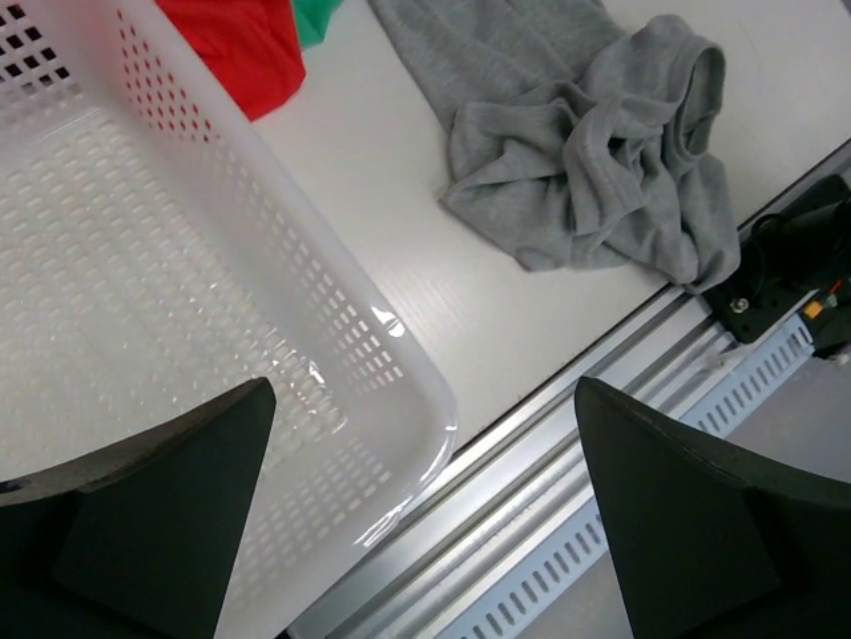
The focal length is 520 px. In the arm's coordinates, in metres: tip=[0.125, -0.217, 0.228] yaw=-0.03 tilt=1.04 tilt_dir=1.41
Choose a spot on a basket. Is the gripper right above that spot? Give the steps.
Basket: pixel (173, 266)
Going straight down, the gripper lands at: (363, 396)
Error right in the picture ≈ -0.125 m
Error up in the picture ≈ 0.084 m
Picture right, in the arm's axes = (cos(yaw), sin(yaw)) = (cos(-0.03), sin(-0.03)) = (1.000, -0.030)
Picture up, in the arm's axes = (-sin(yaw), cos(yaw)) = (0.030, 1.000)
Move = error right × picture right + error up × picture up = -0.125 × (1.000, -0.030) + 0.084 × (0.030, 1.000) = (-0.122, 0.088) m
Goal = tip + move = (0.125, -0.217) + (-0.122, 0.088) = (0.003, -0.129) m
Distance to move = √((-0.122)² + 0.088²) = 0.150 m
Lined up (within 0.02 m)? 0.150 ≥ 0.02, so no
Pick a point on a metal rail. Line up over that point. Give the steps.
Metal rail: pixel (572, 533)
Going straight down, the gripper lands at: (363, 396)
Error right in the picture ≈ 0.160 m
Error up in the picture ≈ -0.102 m
Picture right, in the arm's axes = (cos(yaw), sin(yaw)) = (cos(-0.03), sin(-0.03)) = (1.000, -0.030)
Picture up, in the arm's axes = (-sin(yaw), cos(yaw)) = (0.030, 1.000)
Move = error right × picture right + error up × picture up = 0.160 × (1.000, -0.030) + (-0.102) × (0.030, 1.000) = (0.157, -0.107) m
Goal = tip + move = (0.125, -0.217) + (0.157, -0.107) = (0.282, -0.324) m
Distance to move = √(0.157² + (-0.107)²) = 0.190 m
Lined up already (within 0.02 m)? 0.190 ≥ 0.02, so no
